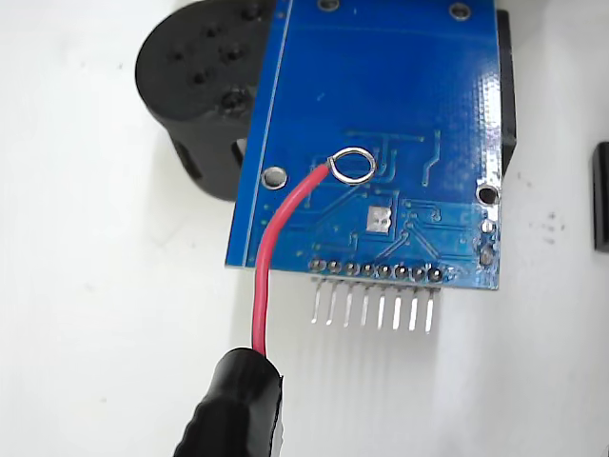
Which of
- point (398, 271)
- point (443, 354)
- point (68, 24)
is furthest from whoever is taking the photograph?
point (68, 24)

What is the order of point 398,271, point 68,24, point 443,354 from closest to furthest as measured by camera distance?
point 398,271 → point 443,354 → point 68,24

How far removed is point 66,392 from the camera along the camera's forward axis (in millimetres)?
280

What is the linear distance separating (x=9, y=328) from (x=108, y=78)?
5.89 inches

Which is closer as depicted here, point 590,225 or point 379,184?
point 379,184

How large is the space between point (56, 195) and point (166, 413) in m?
0.130

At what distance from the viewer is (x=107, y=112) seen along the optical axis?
0.334m

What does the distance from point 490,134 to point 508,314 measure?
0.089m

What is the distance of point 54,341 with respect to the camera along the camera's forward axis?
0.290 metres

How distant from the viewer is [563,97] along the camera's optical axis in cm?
30.4

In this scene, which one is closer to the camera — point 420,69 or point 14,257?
point 420,69

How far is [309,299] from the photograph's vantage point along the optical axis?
0.284m

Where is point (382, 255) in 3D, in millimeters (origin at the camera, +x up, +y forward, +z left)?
(-8, 209, -19)

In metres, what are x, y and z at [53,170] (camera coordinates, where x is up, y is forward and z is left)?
(0.032, 0.325, 0.144)

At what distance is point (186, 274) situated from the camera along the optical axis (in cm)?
29.4

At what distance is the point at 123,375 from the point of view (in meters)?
0.280

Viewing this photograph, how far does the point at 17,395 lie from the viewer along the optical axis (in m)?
0.282

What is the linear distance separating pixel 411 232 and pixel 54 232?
0.194 metres

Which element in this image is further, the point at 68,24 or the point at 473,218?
the point at 68,24

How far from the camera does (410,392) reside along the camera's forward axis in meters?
0.264

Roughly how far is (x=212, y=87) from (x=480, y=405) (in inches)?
6.61

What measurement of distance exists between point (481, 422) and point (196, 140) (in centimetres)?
16.3

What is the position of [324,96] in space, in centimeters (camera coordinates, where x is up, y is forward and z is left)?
(4.8, 23.1, -0.1)
